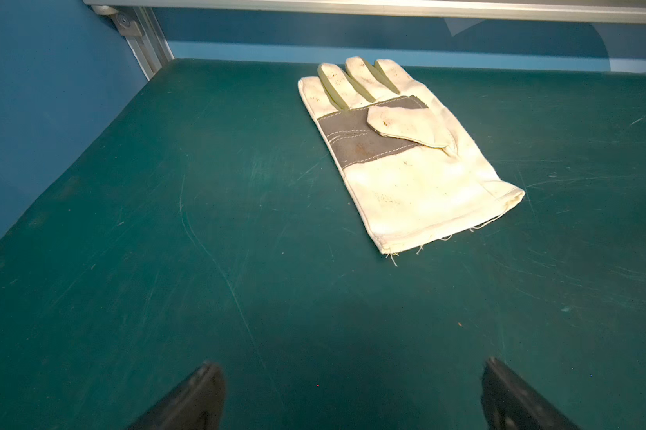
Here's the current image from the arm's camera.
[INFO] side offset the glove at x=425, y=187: 6 cm right
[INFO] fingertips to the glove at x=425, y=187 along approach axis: 14 cm
